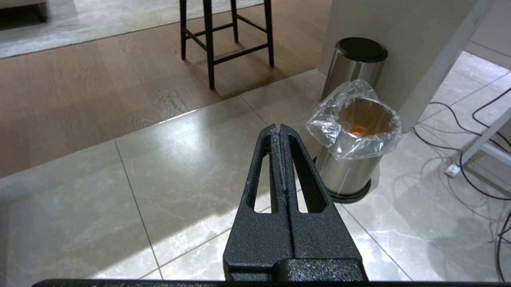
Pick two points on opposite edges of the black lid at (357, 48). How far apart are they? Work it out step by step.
Actual size ≈ 20.6 cm
Opposite edges: (336, 45), (387, 54)
Apparent size = √((387 - 336)² + (54 - 45)²) = 52 px
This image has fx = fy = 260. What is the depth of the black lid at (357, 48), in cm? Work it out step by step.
Depth = focal length · actual size / apparent size = 260 · 20.6 / 52 = 103.0 cm
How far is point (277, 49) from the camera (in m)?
1.744
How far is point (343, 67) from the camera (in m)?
1.060
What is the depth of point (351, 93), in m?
0.830
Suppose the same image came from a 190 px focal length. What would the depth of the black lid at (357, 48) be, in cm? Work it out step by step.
Depth = focal length · actual size / apparent size = 190 · 20.6 / 52 = 75.3 cm
